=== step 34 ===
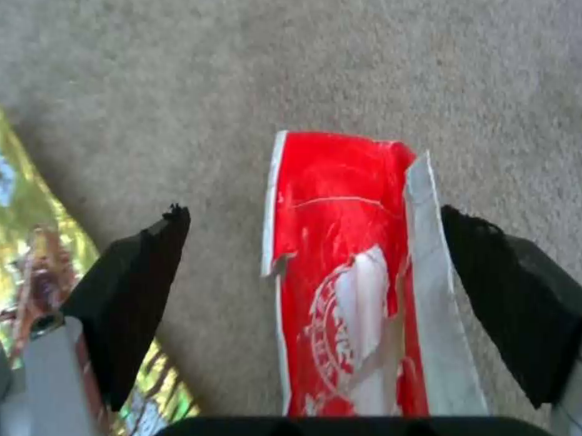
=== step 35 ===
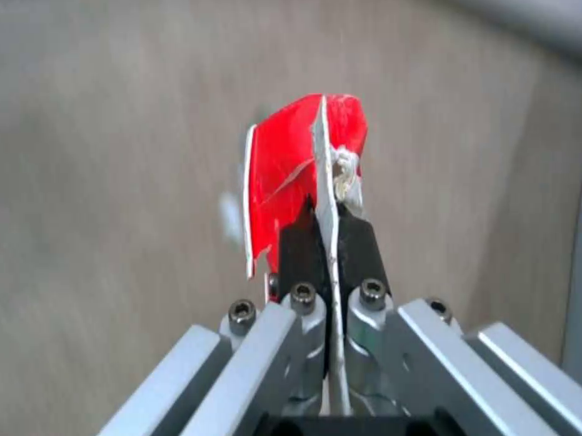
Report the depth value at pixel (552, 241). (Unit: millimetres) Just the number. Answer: 522
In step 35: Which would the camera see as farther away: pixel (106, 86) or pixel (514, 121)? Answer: pixel (514, 121)
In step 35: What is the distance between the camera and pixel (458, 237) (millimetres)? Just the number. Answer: 502
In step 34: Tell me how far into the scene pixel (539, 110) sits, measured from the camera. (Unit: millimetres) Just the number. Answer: 179
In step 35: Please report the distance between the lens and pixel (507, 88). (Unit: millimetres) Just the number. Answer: 761
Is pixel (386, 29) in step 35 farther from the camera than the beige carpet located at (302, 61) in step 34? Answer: Yes.
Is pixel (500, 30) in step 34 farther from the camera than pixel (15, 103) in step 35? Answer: No.
